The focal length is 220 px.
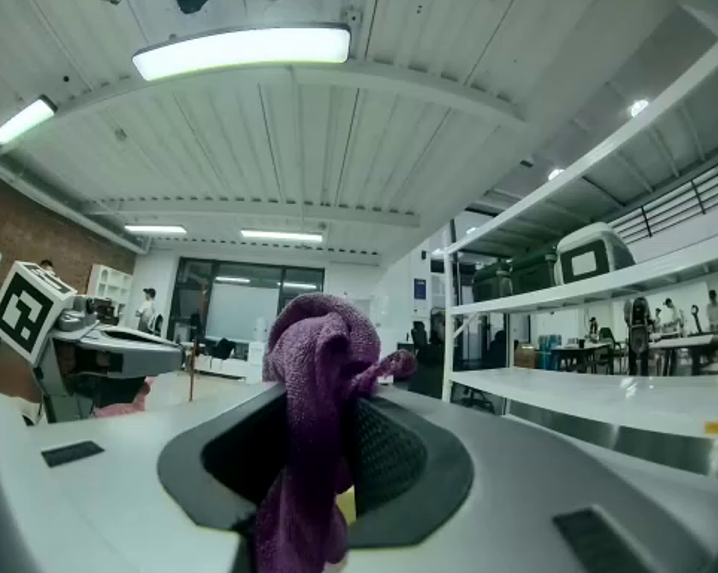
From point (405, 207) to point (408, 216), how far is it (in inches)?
7.24

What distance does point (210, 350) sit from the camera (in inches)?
159.90

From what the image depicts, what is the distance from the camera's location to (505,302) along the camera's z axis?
1067 millimetres

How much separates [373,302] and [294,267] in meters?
1.864

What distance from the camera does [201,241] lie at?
4.239 meters

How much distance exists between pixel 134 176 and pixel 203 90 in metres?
1.903

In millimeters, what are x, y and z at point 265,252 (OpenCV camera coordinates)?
(-2008, -742, 4580)

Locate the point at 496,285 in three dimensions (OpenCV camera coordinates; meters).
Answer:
(0.833, -0.001, 1.306)

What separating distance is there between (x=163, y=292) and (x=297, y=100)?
479.4cm

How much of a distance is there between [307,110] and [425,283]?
4389 mm

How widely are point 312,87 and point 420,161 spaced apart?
4.207 feet

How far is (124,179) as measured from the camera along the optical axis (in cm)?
184.5

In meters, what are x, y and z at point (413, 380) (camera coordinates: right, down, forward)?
(0.559, 0.933, 2.213)

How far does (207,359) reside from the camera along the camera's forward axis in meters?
3.928

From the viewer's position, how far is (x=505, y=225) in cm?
121.0

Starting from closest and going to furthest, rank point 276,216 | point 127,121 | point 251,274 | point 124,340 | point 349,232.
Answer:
point 124,340 < point 127,121 < point 276,216 < point 349,232 < point 251,274

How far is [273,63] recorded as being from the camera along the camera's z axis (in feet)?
2.955

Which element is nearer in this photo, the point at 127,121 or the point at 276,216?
the point at 127,121

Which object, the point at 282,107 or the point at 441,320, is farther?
the point at 441,320

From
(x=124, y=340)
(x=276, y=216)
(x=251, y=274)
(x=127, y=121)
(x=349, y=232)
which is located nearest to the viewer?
(x=124, y=340)

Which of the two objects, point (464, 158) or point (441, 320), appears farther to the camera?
point (441, 320)

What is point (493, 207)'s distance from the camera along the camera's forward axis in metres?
6.149

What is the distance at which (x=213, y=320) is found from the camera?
4269 mm
